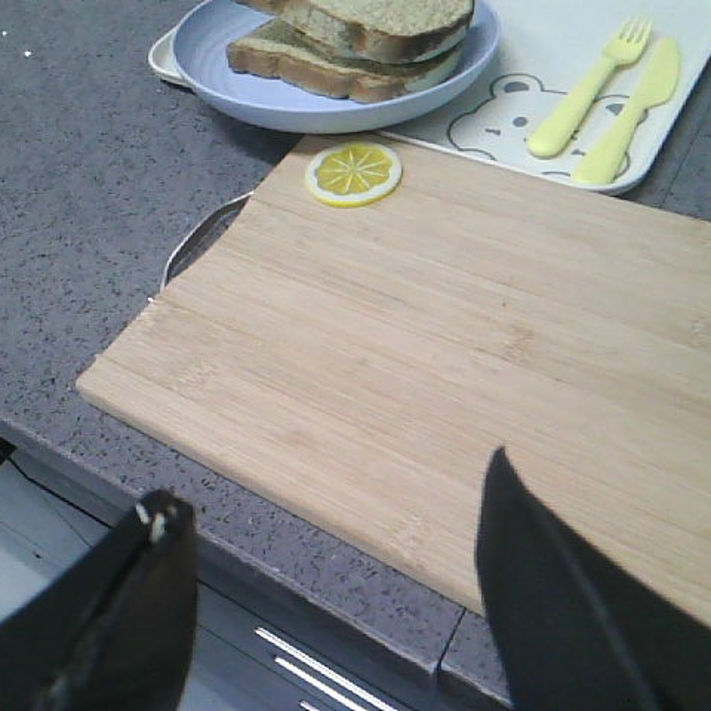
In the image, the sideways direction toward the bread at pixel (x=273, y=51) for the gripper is left.
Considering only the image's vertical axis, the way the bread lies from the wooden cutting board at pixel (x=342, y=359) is up.
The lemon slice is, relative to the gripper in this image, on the right.
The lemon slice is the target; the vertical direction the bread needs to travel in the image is down.
